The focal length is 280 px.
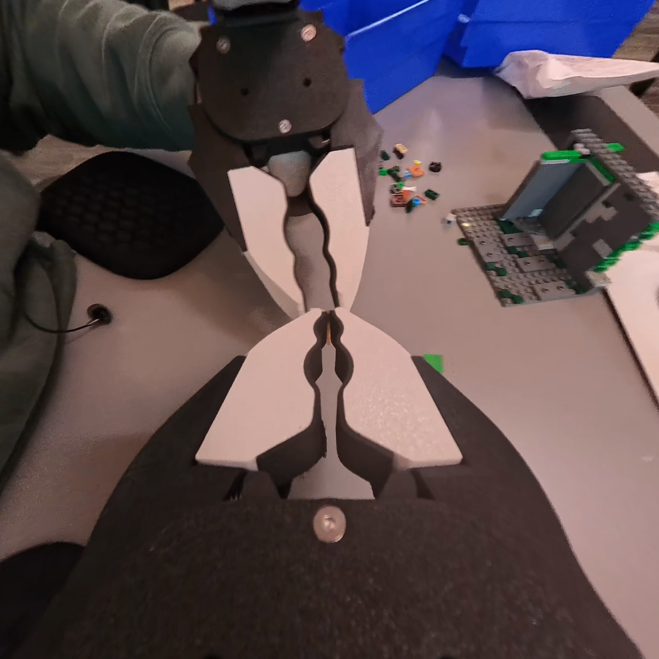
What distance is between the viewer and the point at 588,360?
0.756ft

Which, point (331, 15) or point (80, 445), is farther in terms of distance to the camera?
point (331, 15)

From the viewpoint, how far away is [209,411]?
75 mm

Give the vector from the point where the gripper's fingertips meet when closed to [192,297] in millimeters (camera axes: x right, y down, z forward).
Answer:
(-122, -20, 102)

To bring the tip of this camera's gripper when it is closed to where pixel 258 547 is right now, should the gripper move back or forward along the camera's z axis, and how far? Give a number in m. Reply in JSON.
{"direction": "back", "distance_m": 0.098}

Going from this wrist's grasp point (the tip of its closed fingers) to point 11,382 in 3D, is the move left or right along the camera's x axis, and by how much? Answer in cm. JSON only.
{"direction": "left", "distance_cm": 20.2}

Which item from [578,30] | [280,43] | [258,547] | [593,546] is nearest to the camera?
[258,547]

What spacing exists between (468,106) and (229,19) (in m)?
0.431

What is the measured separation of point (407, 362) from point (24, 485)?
25.3 cm

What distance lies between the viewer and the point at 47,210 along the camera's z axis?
263 mm

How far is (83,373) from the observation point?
211 millimetres

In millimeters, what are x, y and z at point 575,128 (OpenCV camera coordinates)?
(354, -289, 398)

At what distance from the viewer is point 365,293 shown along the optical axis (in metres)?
0.255

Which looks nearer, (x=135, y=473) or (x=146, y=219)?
(x=135, y=473)

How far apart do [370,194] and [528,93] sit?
47.0 cm

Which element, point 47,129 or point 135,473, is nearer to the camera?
point 135,473

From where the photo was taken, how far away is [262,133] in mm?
137

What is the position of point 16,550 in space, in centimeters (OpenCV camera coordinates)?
(-18.3, 13.0, 16.2)

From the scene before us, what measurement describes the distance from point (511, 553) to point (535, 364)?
0.229 metres

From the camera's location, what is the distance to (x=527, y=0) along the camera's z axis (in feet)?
1.245

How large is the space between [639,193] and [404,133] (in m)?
0.269

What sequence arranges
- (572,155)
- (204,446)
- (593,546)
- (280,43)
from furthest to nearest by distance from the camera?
(572,155), (593,546), (280,43), (204,446)

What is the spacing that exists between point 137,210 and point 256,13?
20.8 centimetres

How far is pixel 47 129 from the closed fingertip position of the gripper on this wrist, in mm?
308

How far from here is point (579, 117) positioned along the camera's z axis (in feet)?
1.350

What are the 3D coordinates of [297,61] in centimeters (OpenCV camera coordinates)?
(-1.5, -12.9, 13.3)

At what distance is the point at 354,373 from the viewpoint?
3.48 inches
